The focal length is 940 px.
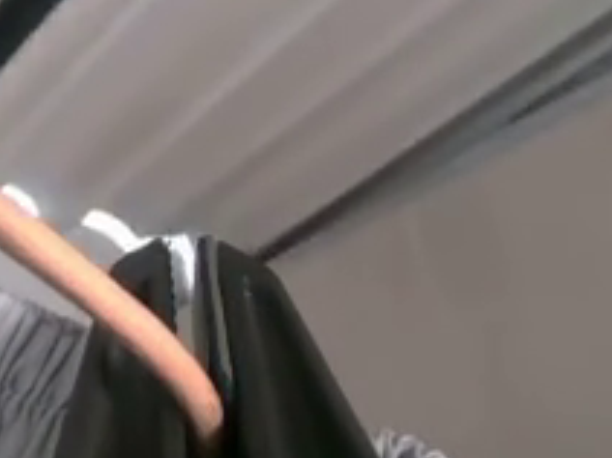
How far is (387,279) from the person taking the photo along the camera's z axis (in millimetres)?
1474

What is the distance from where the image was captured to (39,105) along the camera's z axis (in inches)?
50.55

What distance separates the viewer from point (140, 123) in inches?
54.00

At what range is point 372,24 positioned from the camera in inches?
52.13

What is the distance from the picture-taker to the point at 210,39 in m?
1.27

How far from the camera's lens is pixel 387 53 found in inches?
54.41

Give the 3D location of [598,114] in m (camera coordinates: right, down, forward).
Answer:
(0.371, -0.147, 1.336)

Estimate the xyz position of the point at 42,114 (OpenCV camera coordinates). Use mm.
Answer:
(-376, -166, 1297)

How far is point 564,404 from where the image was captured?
1.25 m

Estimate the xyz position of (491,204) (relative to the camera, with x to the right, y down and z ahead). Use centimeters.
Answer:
(24.9, -3.3, 139.6)

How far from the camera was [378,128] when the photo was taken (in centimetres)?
151.2

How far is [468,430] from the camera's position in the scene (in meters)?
1.31
